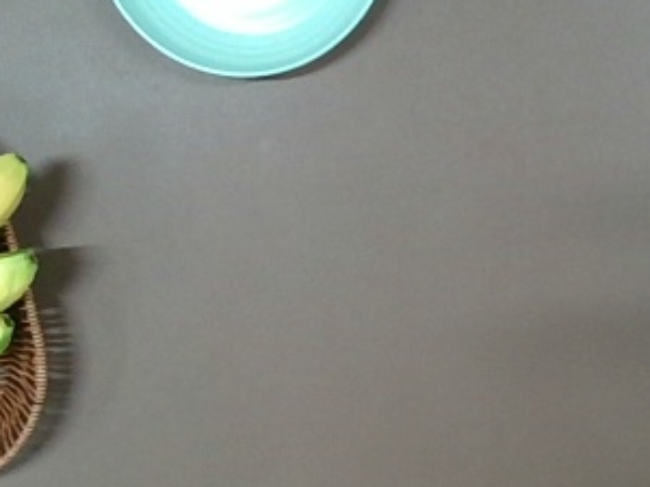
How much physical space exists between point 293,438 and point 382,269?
0.144 metres

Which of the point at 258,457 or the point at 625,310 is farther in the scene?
the point at 258,457

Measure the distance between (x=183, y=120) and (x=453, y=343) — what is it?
0.815 ft

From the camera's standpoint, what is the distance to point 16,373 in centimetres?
62.2

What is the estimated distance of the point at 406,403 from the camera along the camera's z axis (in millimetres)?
613

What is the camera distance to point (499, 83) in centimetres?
57.3

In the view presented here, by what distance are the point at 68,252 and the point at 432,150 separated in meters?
0.271

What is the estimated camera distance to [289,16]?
1.882ft

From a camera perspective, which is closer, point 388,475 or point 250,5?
point 250,5

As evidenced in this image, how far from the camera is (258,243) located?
1.989 ft

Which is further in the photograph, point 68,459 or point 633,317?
point 68,459

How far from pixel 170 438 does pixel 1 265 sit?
177mm

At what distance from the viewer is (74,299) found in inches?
24.69

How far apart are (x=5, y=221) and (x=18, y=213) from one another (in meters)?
0.039

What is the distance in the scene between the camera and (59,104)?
607 mm

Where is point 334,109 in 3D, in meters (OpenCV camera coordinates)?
(0.008, -0.093, 0.587)

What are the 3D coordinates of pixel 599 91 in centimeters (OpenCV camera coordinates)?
(18.9, -10.4, 56.6)

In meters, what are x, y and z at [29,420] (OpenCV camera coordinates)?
(-0.207, 0.126, 0.608)

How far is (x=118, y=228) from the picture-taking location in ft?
2.019

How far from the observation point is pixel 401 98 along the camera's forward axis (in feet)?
1.906

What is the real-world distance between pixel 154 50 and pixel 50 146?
0.101 meters
